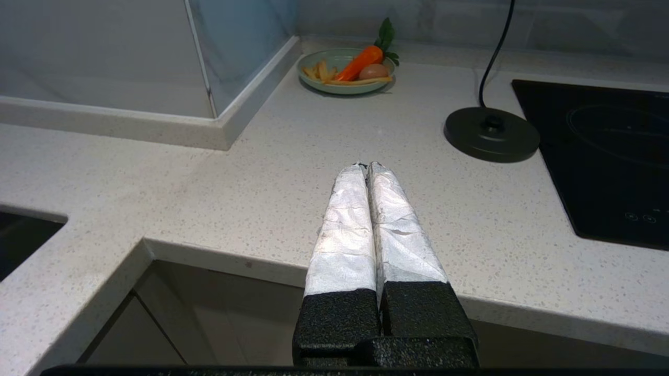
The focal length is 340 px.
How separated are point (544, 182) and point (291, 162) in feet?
1.118

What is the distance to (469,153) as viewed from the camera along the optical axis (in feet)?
1.609

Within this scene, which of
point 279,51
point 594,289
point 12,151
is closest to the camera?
point 594,289

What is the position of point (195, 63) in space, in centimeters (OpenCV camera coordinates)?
(-17.8, -16.3, 42.4)

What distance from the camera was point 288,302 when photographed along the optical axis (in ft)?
1.427

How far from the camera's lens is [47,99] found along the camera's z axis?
508mm

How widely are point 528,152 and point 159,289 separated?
53.6cm

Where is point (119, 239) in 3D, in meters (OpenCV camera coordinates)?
(-0.240, 0.051, 0.372)

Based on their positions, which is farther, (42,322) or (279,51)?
(279,51)

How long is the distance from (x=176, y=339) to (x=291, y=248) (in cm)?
27.5

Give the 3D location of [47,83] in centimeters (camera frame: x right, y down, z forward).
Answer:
(-42.3, -16.1, 48.9)

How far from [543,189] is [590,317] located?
0.593 ft

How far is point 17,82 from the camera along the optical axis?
499 mm

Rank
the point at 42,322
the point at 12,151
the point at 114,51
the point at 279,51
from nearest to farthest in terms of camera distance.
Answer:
the point at 42,322 → the point at 114,51 → the point at 12,151 → the point at 279,51

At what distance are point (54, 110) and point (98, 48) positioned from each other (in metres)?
0.149

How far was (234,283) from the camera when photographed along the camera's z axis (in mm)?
435

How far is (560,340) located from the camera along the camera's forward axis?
0.329 meters

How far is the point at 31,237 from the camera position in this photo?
397 millimetres

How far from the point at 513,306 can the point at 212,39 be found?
46.4 centimetres

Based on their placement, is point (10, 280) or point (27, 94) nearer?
point (10, 280)

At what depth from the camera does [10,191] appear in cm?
43.0

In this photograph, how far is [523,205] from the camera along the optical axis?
41.4cm
